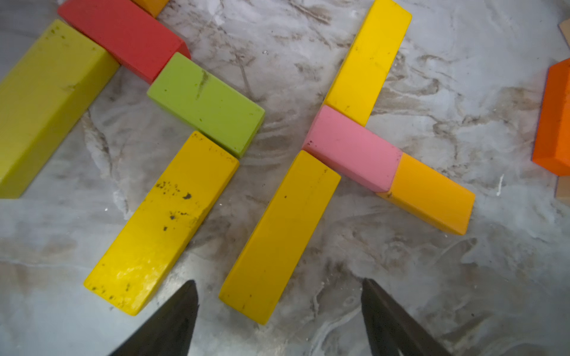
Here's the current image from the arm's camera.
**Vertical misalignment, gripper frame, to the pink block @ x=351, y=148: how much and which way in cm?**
Up 4.7cm.

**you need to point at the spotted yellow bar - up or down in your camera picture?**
Up.

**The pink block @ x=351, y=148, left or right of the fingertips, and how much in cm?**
Right 4.3cm.

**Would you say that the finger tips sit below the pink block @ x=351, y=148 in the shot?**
Yes.

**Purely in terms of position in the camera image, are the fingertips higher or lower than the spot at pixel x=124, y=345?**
Higher.

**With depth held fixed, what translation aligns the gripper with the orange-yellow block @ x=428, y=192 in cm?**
Right 9.6cm / up 2.1cm.

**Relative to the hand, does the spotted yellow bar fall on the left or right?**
Left.

